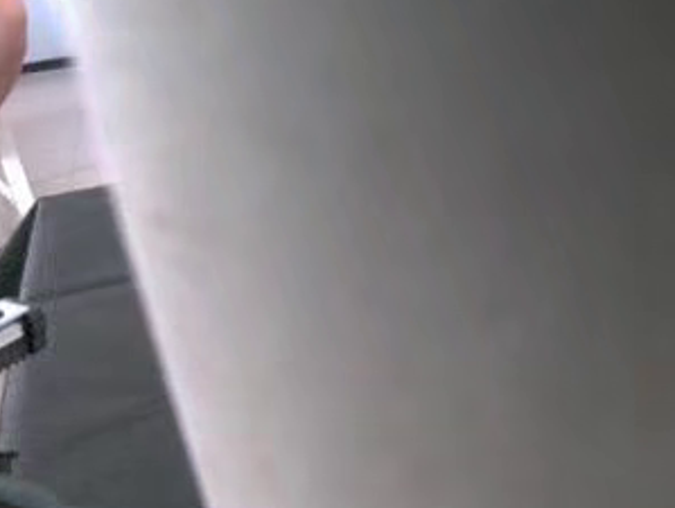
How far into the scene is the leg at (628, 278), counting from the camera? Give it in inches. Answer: 1.6 in
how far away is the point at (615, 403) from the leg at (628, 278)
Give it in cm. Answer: 0.7 cm
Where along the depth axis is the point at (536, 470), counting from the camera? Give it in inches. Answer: 1.8 in
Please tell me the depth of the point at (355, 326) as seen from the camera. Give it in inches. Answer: 1.8 in
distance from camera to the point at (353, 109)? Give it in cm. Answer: 4.2 cm
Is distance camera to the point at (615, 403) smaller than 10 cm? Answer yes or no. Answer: yes
